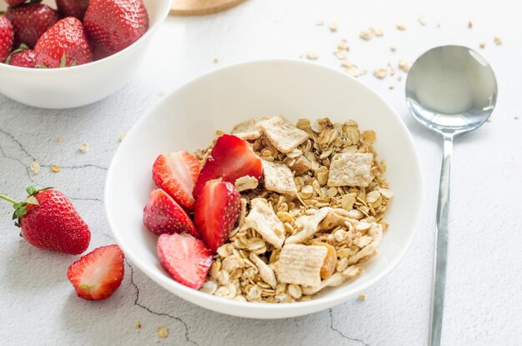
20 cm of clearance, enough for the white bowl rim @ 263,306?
Yes.
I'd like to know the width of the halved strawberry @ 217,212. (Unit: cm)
2.1 cm.
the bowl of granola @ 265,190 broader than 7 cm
Yes.
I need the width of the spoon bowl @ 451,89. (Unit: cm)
5.2 cm.
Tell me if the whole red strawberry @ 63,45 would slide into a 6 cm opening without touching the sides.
Yes.
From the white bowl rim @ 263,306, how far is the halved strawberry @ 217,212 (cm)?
5.9 cm.
